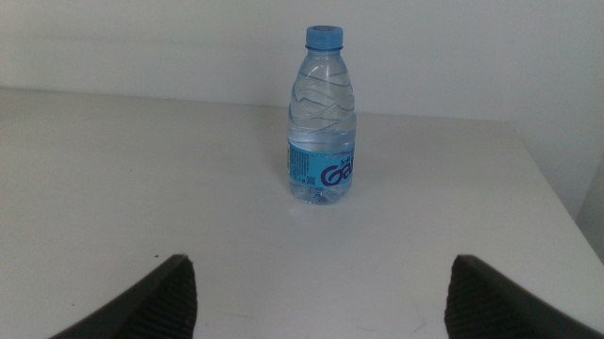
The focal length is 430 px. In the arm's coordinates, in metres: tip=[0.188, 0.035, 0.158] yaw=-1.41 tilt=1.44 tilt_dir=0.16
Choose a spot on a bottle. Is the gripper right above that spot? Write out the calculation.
Bottle: pixel (322, 126)
Where the gripper would land: below the image
Gap right in the image ≈ 0.010 m
Gap up in the image ≈ 0.265 m
Image right, in the arm's axes = (cos(yaw), sin(yaw)) = (cos(-1.41), sin(-1.41)) = (0.160, -0.987)
Image up, in the arm's axes = (-sin(yaw), cos(yaw)) = (0.987, 0.160)
Move = gap right * image right + gap up * image up = 0.010 * (0.160, -0.987) + 0.265 * (0.987, 0.160) = (0.263, 0.033) m
Target = tip + move = (0.188, 0.035) + (0.263, 0.033) = (0.451, 0.068) m
Length of the move = sqrt(0.263^2 + 0.033^2) = 0.265 m
Lined up (within 0.02 m)? 0.265 >= 0.02, so no
